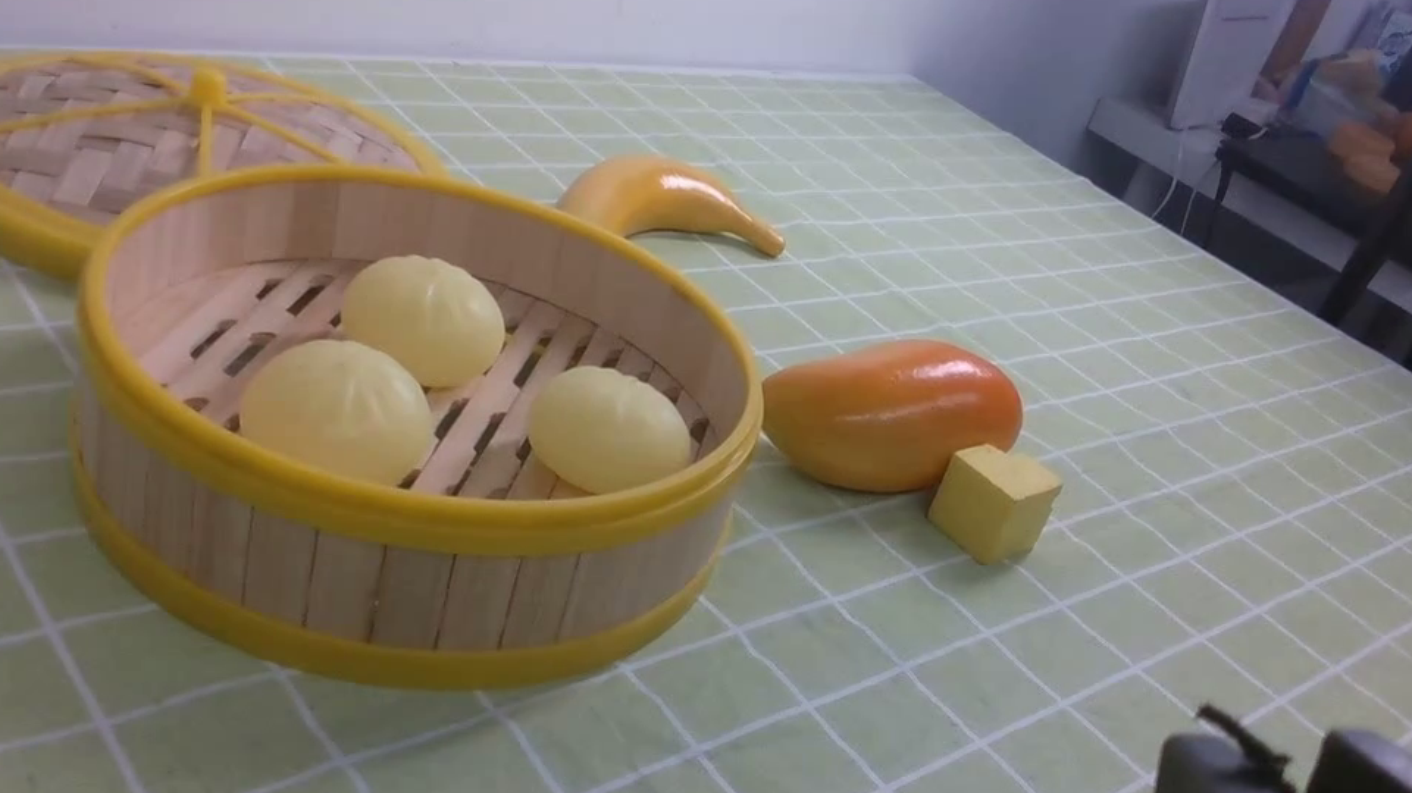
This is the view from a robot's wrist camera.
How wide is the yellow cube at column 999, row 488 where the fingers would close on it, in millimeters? Just about 47 millimeters.
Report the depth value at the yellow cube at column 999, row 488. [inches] The depth is 20.8 inches.
